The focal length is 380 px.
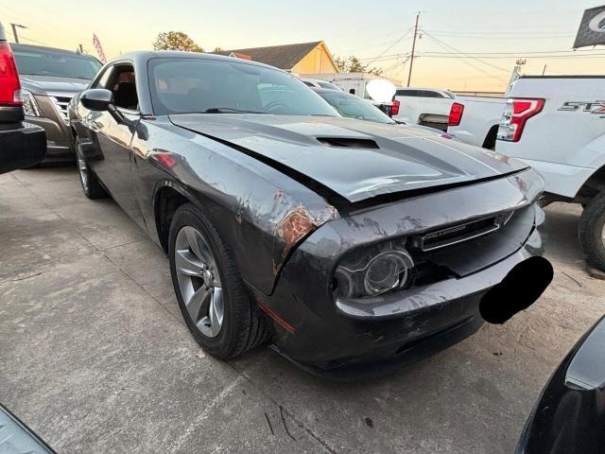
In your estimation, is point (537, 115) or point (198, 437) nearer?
point (198, 437)

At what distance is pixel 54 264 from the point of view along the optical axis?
2.80m

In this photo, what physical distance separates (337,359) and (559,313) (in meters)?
1.90

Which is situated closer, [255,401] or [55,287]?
[255,401]

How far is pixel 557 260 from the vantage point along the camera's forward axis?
3234 mm

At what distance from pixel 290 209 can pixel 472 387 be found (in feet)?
4.30

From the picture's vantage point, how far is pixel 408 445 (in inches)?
58.2

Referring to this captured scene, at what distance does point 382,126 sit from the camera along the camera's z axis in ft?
8.02

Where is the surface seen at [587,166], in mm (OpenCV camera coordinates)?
(2109, -444, 2779)

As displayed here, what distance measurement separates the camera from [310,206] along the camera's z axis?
121cm

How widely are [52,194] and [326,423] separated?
174 inches

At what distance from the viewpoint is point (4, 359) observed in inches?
72.3

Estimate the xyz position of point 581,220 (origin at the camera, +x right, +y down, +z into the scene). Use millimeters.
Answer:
(2180, -48, 2932)

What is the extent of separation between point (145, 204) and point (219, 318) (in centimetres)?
101

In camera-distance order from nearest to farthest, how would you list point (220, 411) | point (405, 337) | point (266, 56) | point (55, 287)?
point (405, 337) < point (220, 411) < point (55, 287) < point (266, 56)

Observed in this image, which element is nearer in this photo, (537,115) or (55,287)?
(55,287)

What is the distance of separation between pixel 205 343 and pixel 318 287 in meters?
0.96

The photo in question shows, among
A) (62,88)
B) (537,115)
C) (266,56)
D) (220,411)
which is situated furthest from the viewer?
(266,56)

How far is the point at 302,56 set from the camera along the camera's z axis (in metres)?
39.6

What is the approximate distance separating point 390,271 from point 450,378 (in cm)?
93

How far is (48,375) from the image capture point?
5.76 ft

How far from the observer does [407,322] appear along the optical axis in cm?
125

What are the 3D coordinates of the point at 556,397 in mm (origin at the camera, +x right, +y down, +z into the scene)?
(657, 442, 972)
